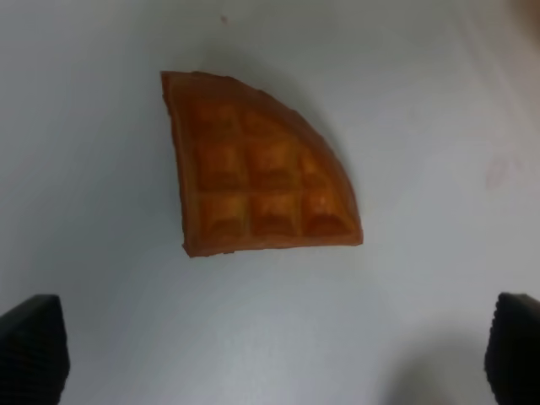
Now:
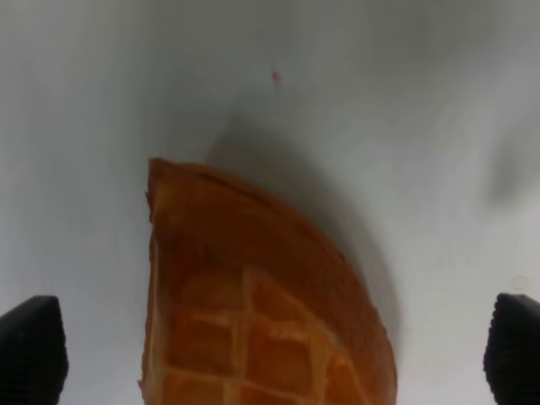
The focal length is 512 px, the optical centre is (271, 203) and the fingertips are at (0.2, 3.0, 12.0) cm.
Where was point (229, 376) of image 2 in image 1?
[239, 190]
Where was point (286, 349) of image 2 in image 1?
[269, 157]
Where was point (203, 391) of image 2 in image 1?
[226, 207]
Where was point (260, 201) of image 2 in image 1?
[231, 81]
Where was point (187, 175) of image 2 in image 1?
[185, 73]
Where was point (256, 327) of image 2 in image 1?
[248, 145]
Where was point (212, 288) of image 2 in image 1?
[214, 125]
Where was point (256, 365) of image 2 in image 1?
[254, 176]
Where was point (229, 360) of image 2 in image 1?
[237, 178]
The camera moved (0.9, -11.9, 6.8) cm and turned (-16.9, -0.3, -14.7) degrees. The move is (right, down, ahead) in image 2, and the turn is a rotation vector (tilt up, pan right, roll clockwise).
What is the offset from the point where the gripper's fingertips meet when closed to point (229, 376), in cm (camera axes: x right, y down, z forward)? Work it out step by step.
Same point in image 1: (239, 190)
Lens distortion: small
With the camera's turn undone = (239, 190) rotated by (16.9, 0.3, 14.7) degrees = (265, 27)
Parallax in y = 27 - 376 = -349 px
Pixels from centre = 27 - 203 = -176 px
Depth = (focal length * move down - pixels from centre * move ahead) / parallax = (512 * (-11.9) - (-176) * 6.8) / (-349) = (-6092.8 - (-1196.8)) / (-349) = -4896 / (-349) = 14.0 cm
Right of the camera = (x - centre x) * depth / focal length = (229 - 271) * 14.0 / 512 = -1.1 cm
Down from the camera = (y - centre y) * depth / focal length = (376 - 203) * 14.0 / 512 = 4.7 cm
Offset = (right, down, depth) - fingertips = (-1.1, 4.7, 14.0) - (0.2, 3.0, 12.0) = (-1.3, 1.7, 2.0) cm
Between the fingers? no
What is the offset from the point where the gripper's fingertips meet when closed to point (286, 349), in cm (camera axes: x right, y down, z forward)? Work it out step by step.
Same point in image 1: (269, 157)
Lens distortion: small
With the camera's turn undone = (269, 157) rotated by (16.9, 0.3, 14.7) degrees = (305, -1)
Parallax in y = -1 - 349 = -350 px
Pixels from centre = -1 - 203 = -204 px
Depth = (focal length * move down - pixels from centre * move ahead) / parallax = (512 * (-11.9) - (-204) * 6.8) / (-350) = (-6092.8 - (-1387.2)) / (-350) = -4705.6 / (-350) = 13.4 cm
Right of the camera = (x - centre x) * depth / focal length = (286 - 271) * 13.4 / 512 = 0.4 cm
Down from the camera = (y - centre y) * depth / focal length = (349 - 203) * 13.4 / 512 = 3.8 cm
Offset = (right, down, depth) - fingertips = (0.4, 3.8, 13.4) - (0.2, 3.0, 12.0) = (0.2, 0.8, 1.4) cm
Between the fingers? maybe
